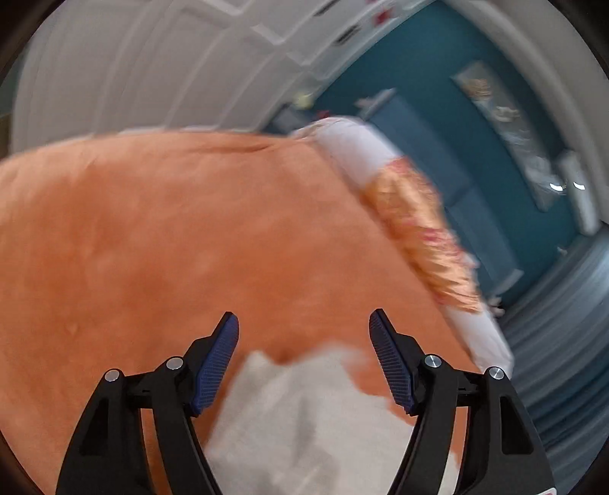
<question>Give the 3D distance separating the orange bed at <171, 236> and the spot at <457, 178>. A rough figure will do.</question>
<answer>189 centimeters</answer>
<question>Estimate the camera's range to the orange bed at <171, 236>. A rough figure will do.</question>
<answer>22 centimeters</answer>
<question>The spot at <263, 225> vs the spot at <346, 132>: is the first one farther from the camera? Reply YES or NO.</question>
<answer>NO</answer>
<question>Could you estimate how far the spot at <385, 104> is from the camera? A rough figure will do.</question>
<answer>143 centimeters</answer>
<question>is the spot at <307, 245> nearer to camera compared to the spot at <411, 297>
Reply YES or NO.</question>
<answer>YES</answer>
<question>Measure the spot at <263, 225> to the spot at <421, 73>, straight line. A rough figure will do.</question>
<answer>199 centimeters</answer>
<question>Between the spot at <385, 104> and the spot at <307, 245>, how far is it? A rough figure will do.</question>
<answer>163 centimeters</answer>
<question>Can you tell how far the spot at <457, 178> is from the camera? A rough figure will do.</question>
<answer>147 centimeters</answer>
